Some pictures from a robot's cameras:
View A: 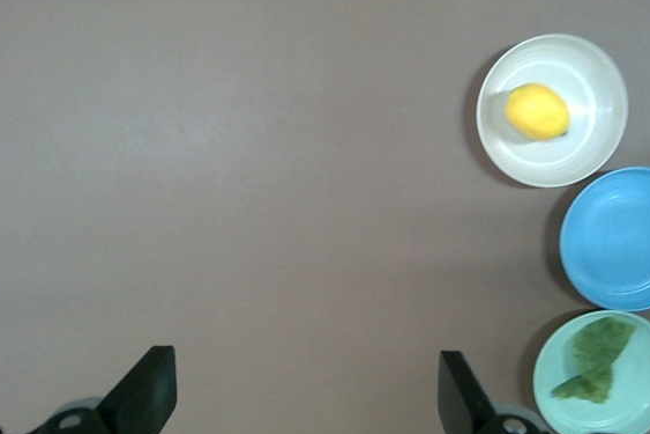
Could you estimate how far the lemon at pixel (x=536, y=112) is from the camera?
54.6 cm
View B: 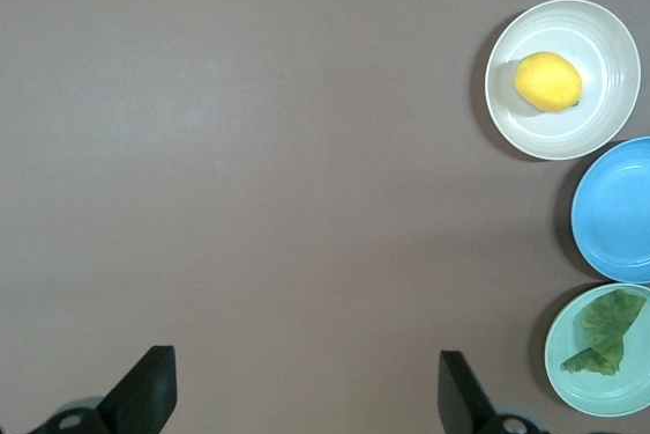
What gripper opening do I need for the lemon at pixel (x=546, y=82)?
8.1 cm
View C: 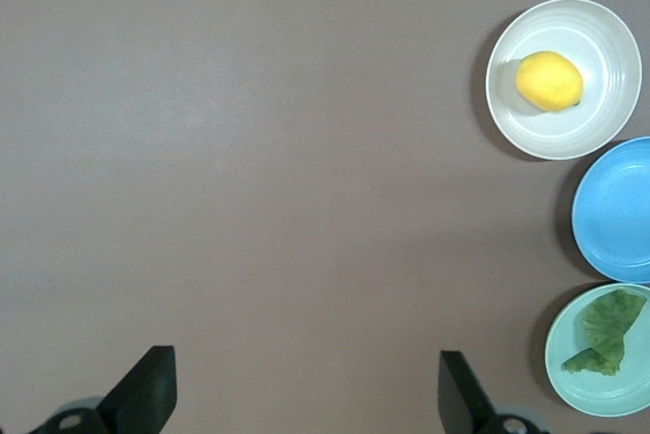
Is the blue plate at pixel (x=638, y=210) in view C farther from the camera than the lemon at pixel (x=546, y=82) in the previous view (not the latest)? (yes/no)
yes
